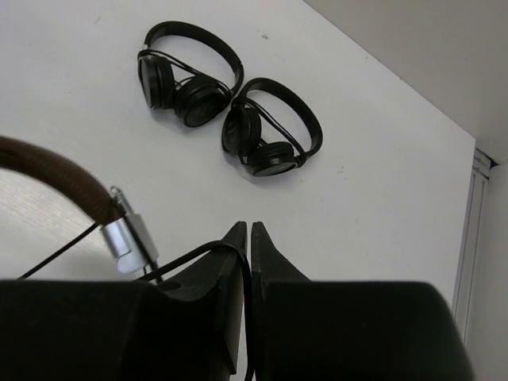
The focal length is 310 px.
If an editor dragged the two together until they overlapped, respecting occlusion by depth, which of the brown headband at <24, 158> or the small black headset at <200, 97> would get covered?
the small black headset

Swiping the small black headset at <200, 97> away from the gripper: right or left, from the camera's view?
left

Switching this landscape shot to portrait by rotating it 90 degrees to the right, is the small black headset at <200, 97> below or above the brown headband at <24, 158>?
below

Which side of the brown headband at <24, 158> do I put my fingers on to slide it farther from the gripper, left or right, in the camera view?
right

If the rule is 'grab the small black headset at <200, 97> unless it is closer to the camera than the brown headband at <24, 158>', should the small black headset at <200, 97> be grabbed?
yes

